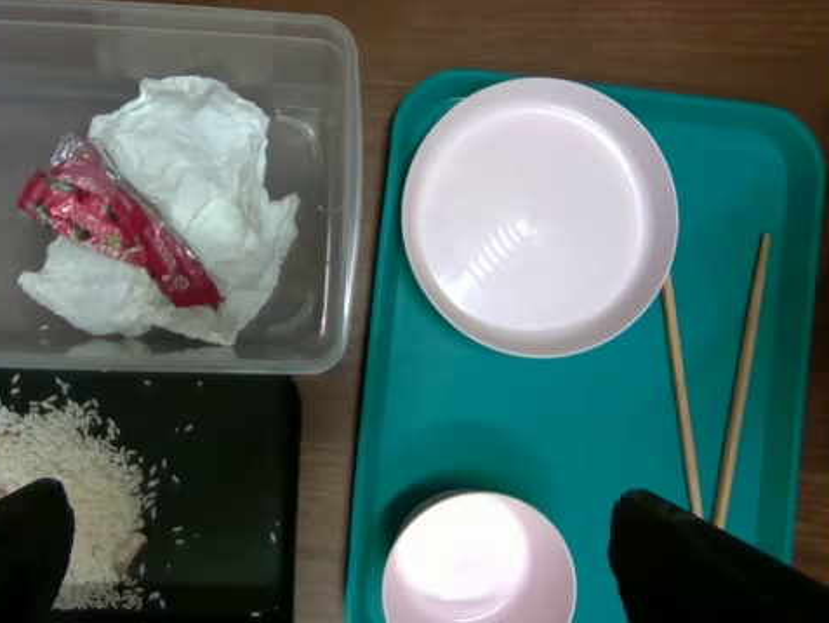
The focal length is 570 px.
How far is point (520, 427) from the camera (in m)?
0.393
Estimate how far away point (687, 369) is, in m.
0.398
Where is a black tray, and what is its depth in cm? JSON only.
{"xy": [221, 576], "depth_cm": 38.3}
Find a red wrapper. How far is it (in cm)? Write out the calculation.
Pixel: (86, 204)
Edges: (49, 171), (218, 303)
Apparent span = sqrt((218 - 49)**2 + (303 - 171)**2) = 214 px
Actual span ~ 12.7 cm
Distance = focal length * actual span / apparent span = 570 * 12.7 / 214 = 33.8 cm
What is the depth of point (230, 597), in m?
0.383
